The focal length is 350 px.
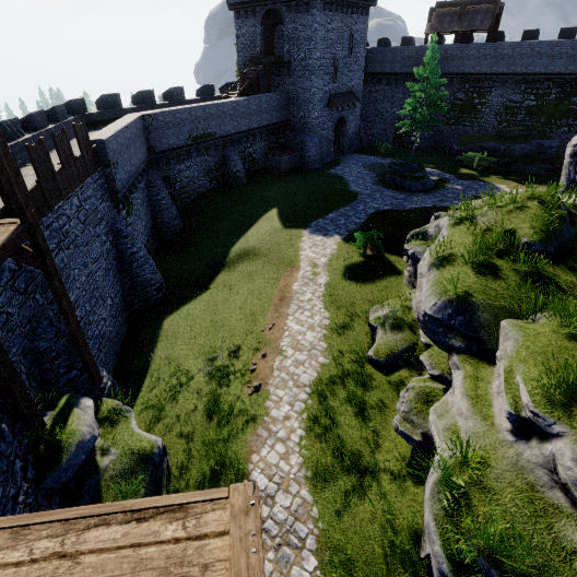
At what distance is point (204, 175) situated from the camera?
1135 inches

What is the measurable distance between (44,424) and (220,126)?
83.2 feet

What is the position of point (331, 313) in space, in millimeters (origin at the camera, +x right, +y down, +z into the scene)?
(1824, 1021, 15353)

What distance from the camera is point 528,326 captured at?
7914mm

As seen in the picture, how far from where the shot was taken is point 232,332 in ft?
52.8

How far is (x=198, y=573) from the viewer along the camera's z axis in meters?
3.37

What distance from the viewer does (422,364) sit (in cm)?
1124

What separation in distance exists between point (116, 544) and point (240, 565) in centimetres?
125

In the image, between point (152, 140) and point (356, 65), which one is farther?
point (356, 65)

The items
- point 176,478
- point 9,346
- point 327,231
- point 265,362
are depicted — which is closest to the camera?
point 9,346

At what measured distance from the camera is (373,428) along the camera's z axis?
1066cm

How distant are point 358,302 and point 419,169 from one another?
17680 millimetres

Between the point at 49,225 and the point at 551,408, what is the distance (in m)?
14.2

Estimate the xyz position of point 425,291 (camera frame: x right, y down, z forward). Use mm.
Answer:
(3876, 46, 10193)

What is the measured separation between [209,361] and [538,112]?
39331mm

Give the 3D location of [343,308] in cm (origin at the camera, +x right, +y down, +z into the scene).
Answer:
(238, 84, 1559)

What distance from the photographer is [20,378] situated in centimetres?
781

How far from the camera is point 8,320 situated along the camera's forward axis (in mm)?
9219

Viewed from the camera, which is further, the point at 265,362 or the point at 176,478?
the point at 265,362

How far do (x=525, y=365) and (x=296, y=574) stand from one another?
6705 mm

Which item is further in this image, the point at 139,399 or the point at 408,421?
the point at 139,399

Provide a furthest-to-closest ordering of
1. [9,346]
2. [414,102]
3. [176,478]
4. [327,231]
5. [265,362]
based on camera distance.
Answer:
[414,102] → [327,231] → [265,362] → [176,478] → [9,346]

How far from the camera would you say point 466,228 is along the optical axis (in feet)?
38.7
